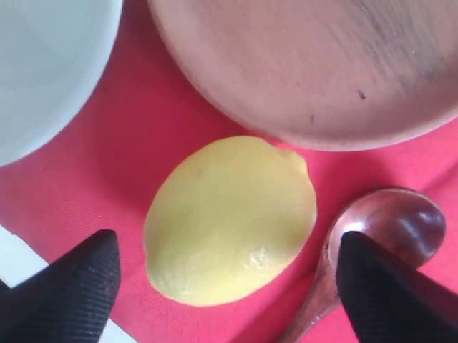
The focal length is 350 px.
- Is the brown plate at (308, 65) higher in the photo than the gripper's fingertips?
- Yes.
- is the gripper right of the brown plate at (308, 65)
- No.
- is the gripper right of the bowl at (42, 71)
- Yes.
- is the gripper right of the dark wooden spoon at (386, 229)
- No.
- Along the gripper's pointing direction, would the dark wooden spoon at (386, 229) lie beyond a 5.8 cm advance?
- No.
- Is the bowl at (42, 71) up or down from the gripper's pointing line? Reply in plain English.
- In the end effector's frame, pointing straight at the bowl at (42, 71) requires the gripper to move up.
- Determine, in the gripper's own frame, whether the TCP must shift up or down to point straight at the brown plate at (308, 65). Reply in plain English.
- In the gripper frame, the vertical direction toward the brown plate at (308, 65) is up.
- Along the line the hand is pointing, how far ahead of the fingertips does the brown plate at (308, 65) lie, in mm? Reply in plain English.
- In the pointing direction, the distance still to close between the jaws and the brown plate at (308, 65) is 45 mm.
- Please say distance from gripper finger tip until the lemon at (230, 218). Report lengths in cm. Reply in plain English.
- The distance separating the lemon at (230, 218) from the fingertips is 1.4 cm.
